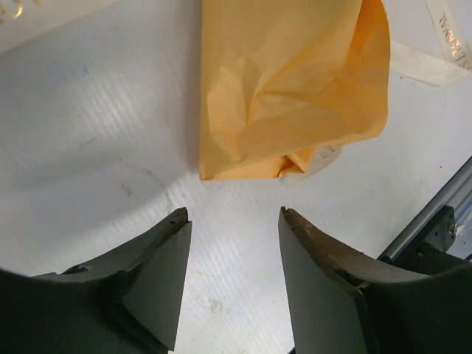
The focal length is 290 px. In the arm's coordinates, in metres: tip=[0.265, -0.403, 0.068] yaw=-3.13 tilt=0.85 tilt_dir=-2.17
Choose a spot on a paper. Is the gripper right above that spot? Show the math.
Paper: pixel (296, 77)
Spot straight below the gripper: (191, 192)
Offset right in the image ≈ 0.053 m
Offset up in the image ≈ 0.072 m
Image right, in the arm's axes = (cos(yaw), sin(yaw)) = (cos(-3.13), sin(-3.13)) = (-1.000, -0.012)
Image up, in the arm's axes = (-sin(yaw), cos(yaw)) = (0.012, -1.000)
Move = offset right × image right + offset up × image up = 0.053 × (-1.000, -0.012) + 0.072 × (0.012, -1.000) = (-0.052, -0.073) m
Target = tip + move = (0.265, -0.403) + (-0.052, -0.073) = (0.213, -0.476) m
Length of the move = √((-0.052)² + (-0.073)²) = 0.090 m
Lined up (within 0.02 m)? 0.090 ≥ 0.02, so no
